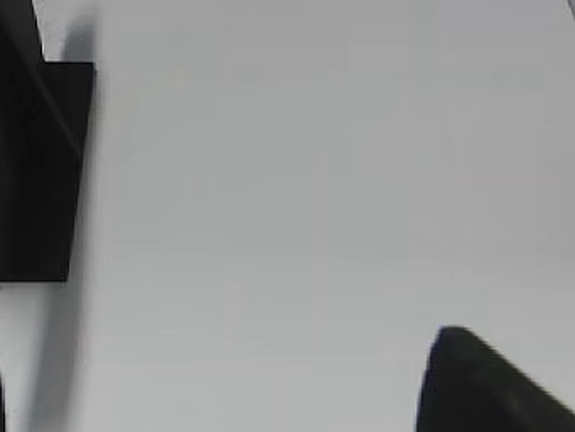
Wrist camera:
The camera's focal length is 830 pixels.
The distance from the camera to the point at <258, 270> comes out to 42.7 cm.
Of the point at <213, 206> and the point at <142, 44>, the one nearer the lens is the point at <213, 206>.
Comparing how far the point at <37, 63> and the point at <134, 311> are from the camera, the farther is the point at <37, 63>.
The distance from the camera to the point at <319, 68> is 52.2 cm.
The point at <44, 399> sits 37.4 cm from the camera.
